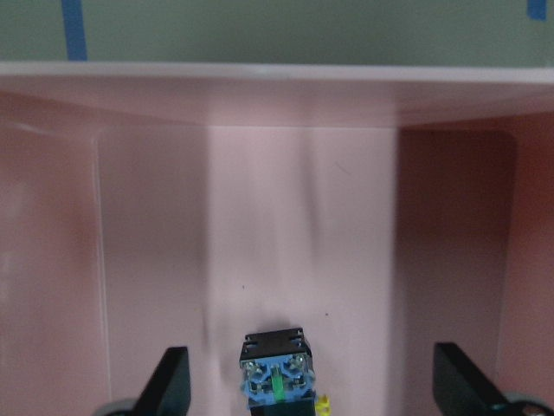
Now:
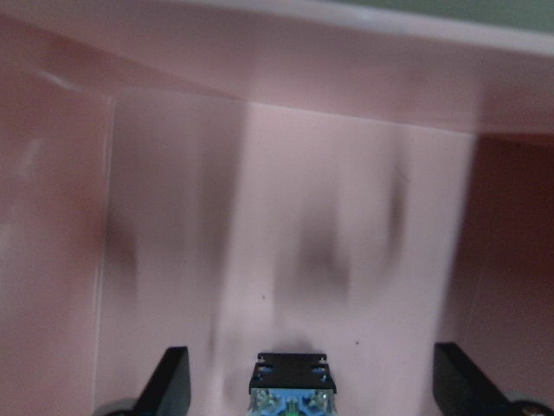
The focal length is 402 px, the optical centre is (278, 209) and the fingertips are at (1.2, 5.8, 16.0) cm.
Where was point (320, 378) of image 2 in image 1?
[297, 345]
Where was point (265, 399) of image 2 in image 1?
[253, 369]
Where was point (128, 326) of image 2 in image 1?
[133, 324]
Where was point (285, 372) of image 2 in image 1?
[267, 345]
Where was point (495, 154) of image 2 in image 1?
[416, 141]
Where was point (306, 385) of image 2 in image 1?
[284, 351]
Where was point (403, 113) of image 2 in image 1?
[330, 120]
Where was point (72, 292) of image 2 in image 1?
[81, 300]
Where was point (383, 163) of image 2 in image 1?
[326, 161]
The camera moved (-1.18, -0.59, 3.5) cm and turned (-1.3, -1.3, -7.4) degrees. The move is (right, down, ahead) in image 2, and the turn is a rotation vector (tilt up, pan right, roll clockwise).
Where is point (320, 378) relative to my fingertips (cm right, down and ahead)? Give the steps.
Same point in image 1: (297, 345)
Lens distortion: small
Corrected for the turn = (297, 345) rotated by (1.3, 1.3, 7.4) degrees = (289, 337)
Disparity in y = 337 - 378 = -41 px
Pixels from centre = 337 - 209 = 128 px
Depth = (focal length * move down - pixels from centre * move ahead) / disparity = (402 * (-0.59) - 128 * 3.5) / (-41) = (-237.18 - 448) / (-41) = -685.18 / (-41) = 16.7 cm
Right of the camera = (x - centre x) * depth / focal length = (320 - 278) * 16.7 / 402 = 1.7 cm
Down from the camera = (y - centre y) * depth / focal length = (378 - 209) * 16.7 / 402 = 7.0 cm
Offset = (right, down, depth) - fingertips = (1.7, 7.0, 16.7) - (1.2, 5.8, 16.0) = (0.5, 1.2, 0.7) cm
Between the fingers? maybe
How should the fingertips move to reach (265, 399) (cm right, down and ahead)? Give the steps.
Same point in image 1: (253, 369)
Lens distortion: small
Corrected for the turn = (253, 369) rotated by (1.3, 1.3, 7.4) degrees = (243, 354)
Disparity in y = 354 - 399 = -45 px
Pixels from centre = 354 - 209 = 145 px
Depth = (focal length * move down - pixels from centre * move ahead) / disparity = (402 * (-0.59) - 145 * 3.5) / (-45) = (-237.18 - 507.5) / (-45) = -744.68 / (-45) = 16.5 cm
Right of the camera = (x - centre x) * depth / focal length = (265 - 278) * 16.5 / 402 = -0.5 cm
Down from the camera = (y - centre y) * depth / focal length = (399 - 209) * 16.5 / 402 = 7.8 cm
Offset = (right, down, depth) - fingertips = (-0.5, 7.8, 16.5) - (1.2, 5.8, 16.0) = (-1.7, 2.0, 0.5) cm
Between the fingers? no
